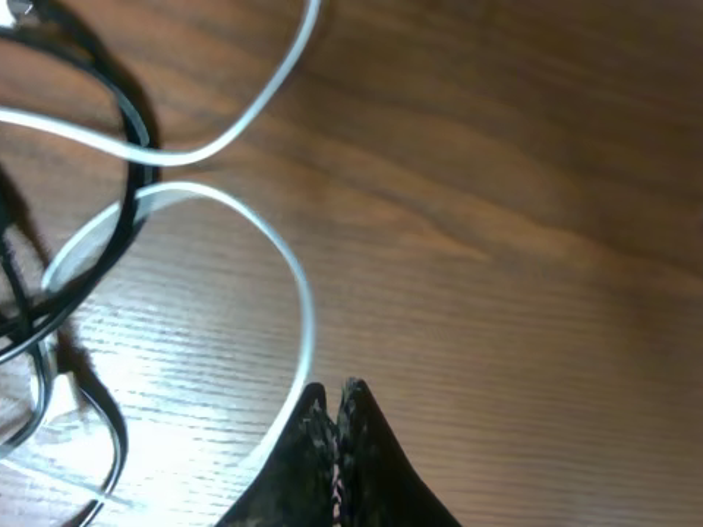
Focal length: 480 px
Input: In terms of depth, which comes first from the camera: the point at [535, 422] or the point at [103, 87]? Tell me briefly.
Output: The point at [103, 87].
Input: Quick one: depth of the point at [57, 479]? Tell me briefly.
Output: Estimated at 18.4 centimeters.
Input: What distance is the point at [624, 183] from the camera at? Tell me briefly.
Output: Around 21.5 centimeters.
Input: Would the point at [627, 180] be farther from the viewpoint than the point at [135, 428]?
Output: Yes.
Input: Find the depth of the point at [402, 245]. Tell me briefly.
Output: 19.7 centimeters.
